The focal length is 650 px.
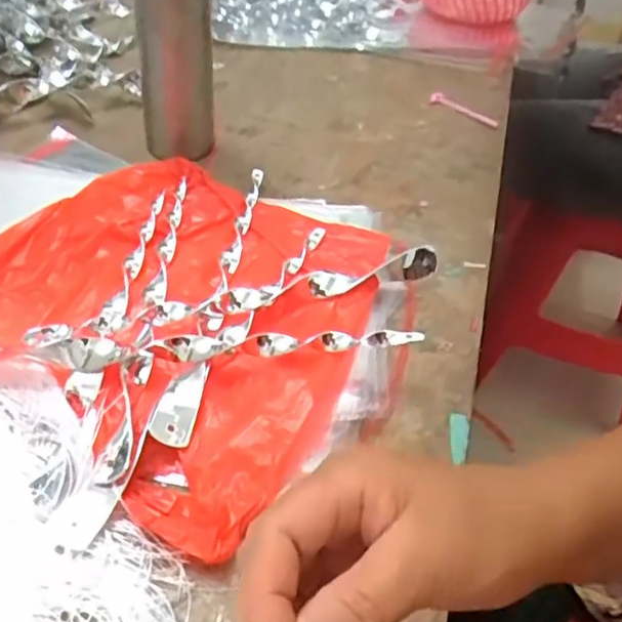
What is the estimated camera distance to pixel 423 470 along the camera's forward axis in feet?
0.818

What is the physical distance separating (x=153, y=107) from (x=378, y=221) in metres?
0.235

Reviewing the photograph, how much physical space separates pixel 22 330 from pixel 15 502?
12.5cm

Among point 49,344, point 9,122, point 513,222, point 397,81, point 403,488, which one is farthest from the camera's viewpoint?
point 513,222

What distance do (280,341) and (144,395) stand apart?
0.093 m

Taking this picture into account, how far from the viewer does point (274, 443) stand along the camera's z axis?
37.1cm

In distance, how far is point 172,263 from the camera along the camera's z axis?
0.491m

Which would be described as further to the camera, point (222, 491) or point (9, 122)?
point (9, 122)

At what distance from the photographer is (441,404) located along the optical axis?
0.425 m

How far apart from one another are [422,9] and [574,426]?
1013 millimetres

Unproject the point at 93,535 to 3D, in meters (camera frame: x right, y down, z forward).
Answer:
(-0.111, 0.115, 0.330)

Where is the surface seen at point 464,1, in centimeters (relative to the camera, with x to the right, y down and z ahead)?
(21.8, -44.2, 92.8)

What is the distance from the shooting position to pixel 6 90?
64.4 centimetres

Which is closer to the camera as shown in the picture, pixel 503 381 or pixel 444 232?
pixel 444 232

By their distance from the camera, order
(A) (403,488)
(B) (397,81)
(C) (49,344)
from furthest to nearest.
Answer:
(B) (397,81)
(C) (49,344)
(A) (403,488)

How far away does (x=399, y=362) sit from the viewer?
0.448 meters

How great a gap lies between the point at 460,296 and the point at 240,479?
236 mm

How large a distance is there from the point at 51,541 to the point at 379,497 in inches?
7.48

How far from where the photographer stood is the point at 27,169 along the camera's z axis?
577 mm

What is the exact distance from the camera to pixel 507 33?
2.937 ft

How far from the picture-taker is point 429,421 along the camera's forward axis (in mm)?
414

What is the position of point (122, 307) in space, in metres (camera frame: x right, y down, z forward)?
(-0.130, -0.002, 0.440)

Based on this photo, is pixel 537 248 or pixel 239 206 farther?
pixel 537 248
